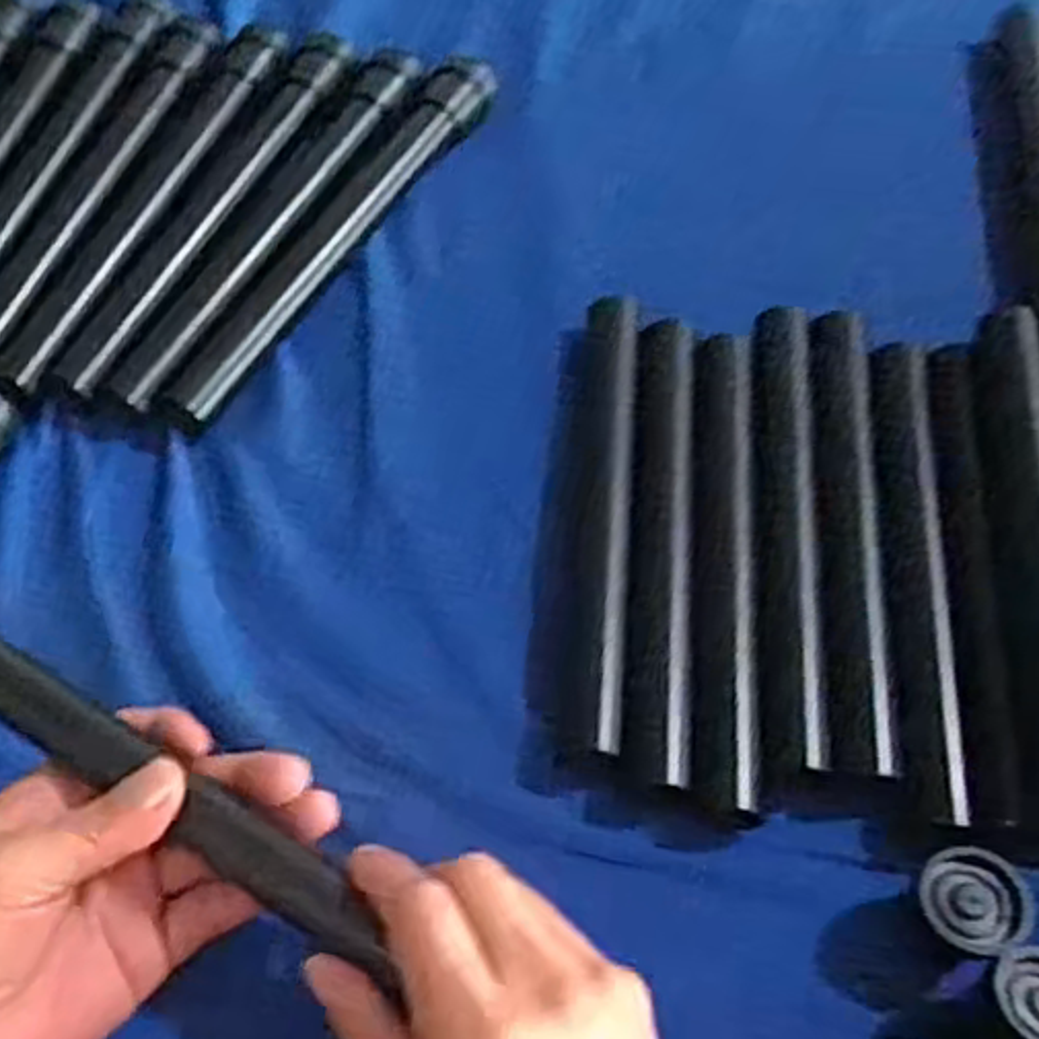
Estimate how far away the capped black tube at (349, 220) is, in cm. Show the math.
Opposite edges: (483, 63), (172, 410)
Physical size ≈ 22.3 cm
Size in pixels = √((483 − 172)² + (410 − 63)²) = 466 px
Focal length ≈ 1230 px
Depth = focal length × physical size / size in pixels = 1230 × 22.3 / 466 = 58.9 cm
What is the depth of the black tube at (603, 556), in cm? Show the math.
Opposite edges: (608, 297), (591, 754)
Physical size ≈ 19.1 cm
Size in pixels = √((608 − 591)² + (754 − 297)²) = 457 px
Depth = focal length × physical size / size in pixels = 1230 × 19.1 / 457 = 51.4 cm
